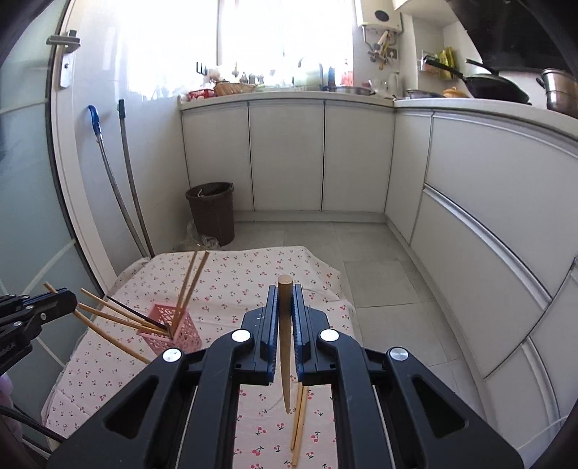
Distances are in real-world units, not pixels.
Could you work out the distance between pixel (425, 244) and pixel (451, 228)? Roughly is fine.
193 mm
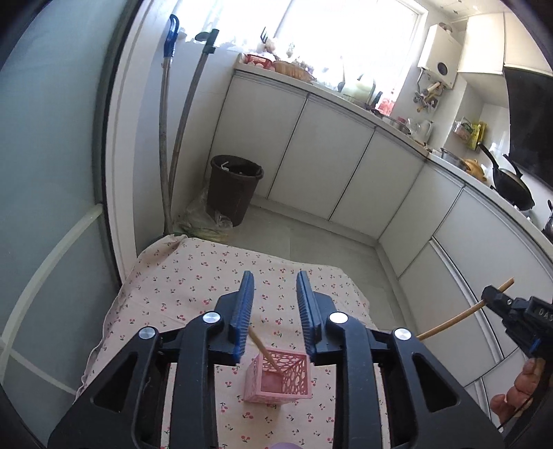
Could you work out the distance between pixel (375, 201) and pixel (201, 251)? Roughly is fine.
1078 mm
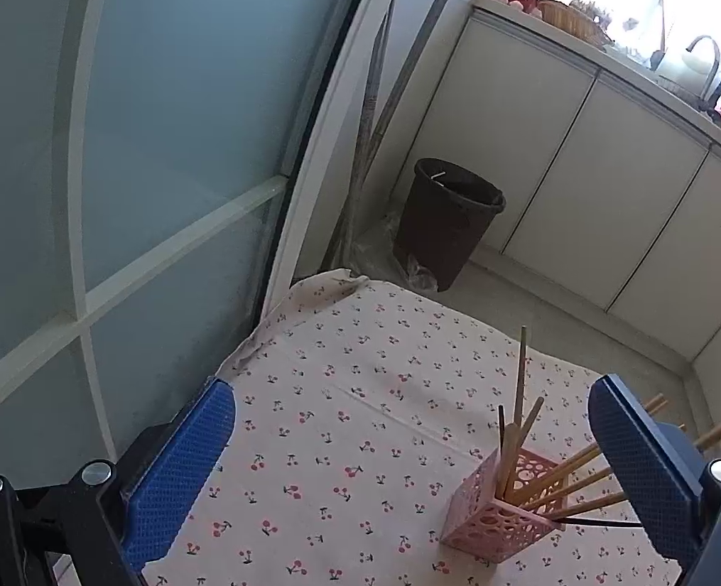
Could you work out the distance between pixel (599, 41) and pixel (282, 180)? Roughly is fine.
1176 mm
